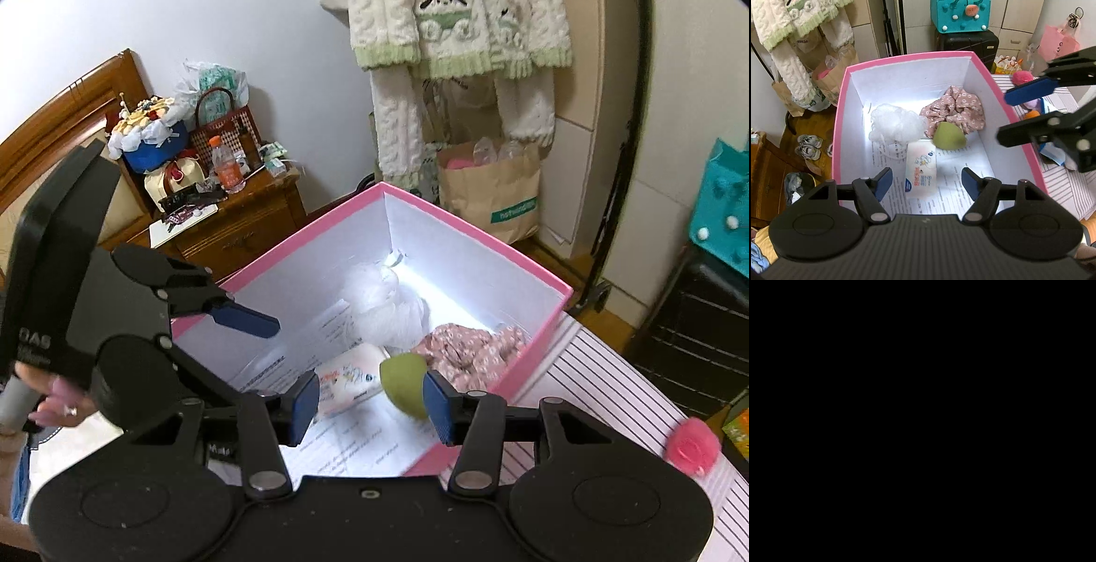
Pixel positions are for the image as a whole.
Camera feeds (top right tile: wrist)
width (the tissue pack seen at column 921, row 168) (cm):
4.3
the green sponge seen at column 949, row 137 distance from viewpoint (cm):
22.6
